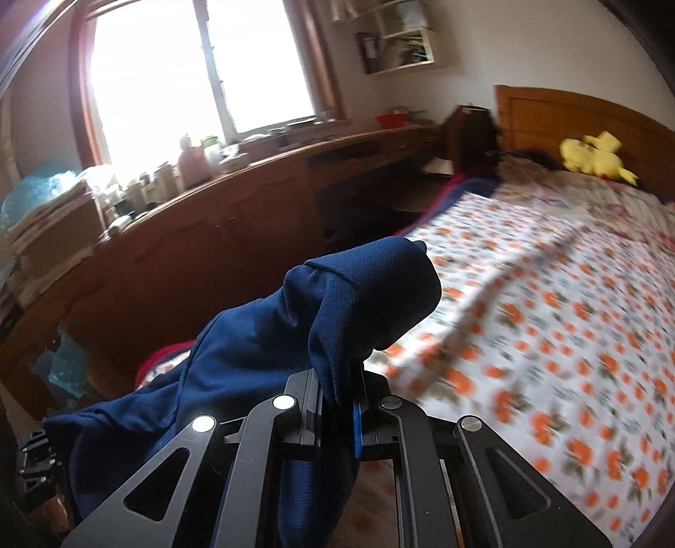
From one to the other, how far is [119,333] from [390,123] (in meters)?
1.94

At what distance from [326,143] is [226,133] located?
0.59m

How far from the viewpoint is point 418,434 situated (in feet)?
0.20

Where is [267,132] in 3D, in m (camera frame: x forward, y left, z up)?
(1.226, 0.393, 0.861)

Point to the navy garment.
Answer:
[252, 345]

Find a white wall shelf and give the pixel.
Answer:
[401, 38]

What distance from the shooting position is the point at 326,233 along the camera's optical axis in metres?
1.21

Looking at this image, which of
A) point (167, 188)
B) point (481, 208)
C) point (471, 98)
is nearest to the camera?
point (481, 208)

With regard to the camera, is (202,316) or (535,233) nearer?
(535,233)

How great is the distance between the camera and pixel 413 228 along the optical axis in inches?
28.49

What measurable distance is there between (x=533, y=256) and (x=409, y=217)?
616 mm

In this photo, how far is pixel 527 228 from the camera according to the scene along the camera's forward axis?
573 millimetres

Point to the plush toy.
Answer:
(595, 158)

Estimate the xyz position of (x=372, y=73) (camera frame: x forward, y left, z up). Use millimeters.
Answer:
(1430, -256, 1589)

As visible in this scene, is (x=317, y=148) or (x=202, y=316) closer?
(x=202, y=316)

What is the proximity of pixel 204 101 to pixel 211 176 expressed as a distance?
0.53 meters

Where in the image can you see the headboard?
(569, 113)

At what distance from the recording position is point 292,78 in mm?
1248

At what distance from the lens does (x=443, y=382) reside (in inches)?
11.83

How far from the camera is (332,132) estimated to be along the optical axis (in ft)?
4.75

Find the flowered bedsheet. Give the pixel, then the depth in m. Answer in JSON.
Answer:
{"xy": [548, 316], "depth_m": 0.329}

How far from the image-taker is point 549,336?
0.30 metres
